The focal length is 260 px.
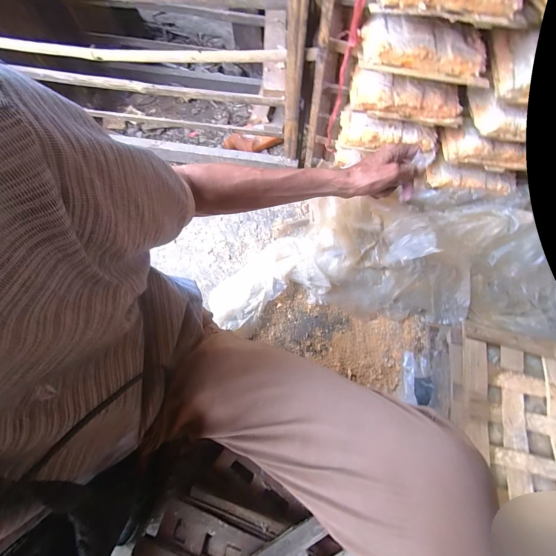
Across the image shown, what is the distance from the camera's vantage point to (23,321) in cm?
16.0

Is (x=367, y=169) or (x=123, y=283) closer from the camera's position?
(x=123, y=283)

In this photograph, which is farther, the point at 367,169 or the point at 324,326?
the point at 324,326

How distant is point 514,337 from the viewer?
477mm

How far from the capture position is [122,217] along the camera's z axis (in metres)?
0.21

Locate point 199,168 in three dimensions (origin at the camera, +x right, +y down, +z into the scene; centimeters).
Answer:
(-11.7, -16.4, 38.9)

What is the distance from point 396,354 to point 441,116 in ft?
1.79

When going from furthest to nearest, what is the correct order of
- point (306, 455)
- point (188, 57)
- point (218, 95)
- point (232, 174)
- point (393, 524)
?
point (218, 95) > point (188, 57) > point (232, 174) > point (306, 455) > point (393, 524)

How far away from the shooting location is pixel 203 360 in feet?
1.14

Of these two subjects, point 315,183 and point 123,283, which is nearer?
point 123,283

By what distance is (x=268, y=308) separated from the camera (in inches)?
28.38

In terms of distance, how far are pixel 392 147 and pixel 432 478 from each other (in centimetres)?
41.4

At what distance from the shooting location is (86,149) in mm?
167

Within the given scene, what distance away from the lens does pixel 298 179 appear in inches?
16.15

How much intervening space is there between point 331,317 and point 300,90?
0.56m

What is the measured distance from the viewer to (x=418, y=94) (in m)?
0.51

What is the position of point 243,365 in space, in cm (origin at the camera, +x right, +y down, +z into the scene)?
(-4.3, 10.8, 32.0)

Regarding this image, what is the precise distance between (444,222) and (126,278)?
0.71 m

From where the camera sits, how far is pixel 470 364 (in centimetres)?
47.1

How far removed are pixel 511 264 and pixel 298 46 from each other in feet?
2.29

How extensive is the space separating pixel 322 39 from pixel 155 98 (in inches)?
28.40

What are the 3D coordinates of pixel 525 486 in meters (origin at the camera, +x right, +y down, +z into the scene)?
(0.393, 0.332, 0.411)

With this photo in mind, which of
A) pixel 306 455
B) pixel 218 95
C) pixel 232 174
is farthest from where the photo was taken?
pixel 218 95
